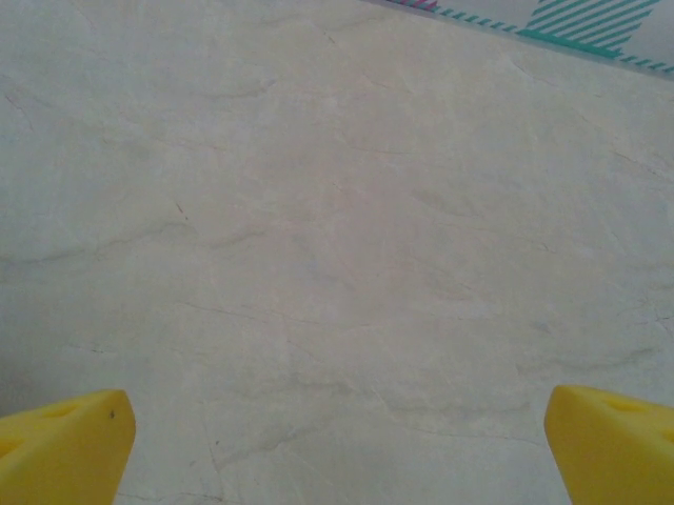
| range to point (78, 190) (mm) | 320 |
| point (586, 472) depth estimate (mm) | 80 |
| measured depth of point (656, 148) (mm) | 336 |
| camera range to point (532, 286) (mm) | 295 |
